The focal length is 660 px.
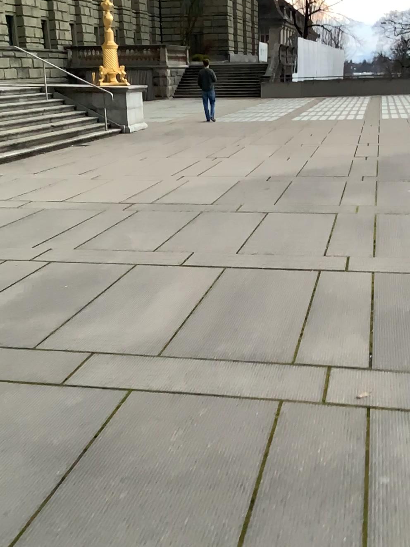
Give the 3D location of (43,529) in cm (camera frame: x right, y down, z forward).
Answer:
(-55, 87, 227)

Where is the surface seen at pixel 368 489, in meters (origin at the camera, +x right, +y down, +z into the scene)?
(0.60, 0.79, 2.40)

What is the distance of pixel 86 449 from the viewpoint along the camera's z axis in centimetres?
274

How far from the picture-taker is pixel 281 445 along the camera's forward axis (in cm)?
270

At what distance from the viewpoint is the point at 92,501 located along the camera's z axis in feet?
7.87

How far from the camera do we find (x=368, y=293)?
4461 mm

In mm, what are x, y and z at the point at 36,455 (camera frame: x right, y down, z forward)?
(-680, 736, 2712)

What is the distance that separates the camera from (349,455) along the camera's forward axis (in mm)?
2613

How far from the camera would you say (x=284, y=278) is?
4833 millimetres

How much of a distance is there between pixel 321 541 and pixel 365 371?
1.33 m

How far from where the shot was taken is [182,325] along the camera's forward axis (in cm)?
405

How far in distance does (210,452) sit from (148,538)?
1.80 ft

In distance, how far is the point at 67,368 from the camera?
351 centimetres

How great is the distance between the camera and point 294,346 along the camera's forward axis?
12.0 feet
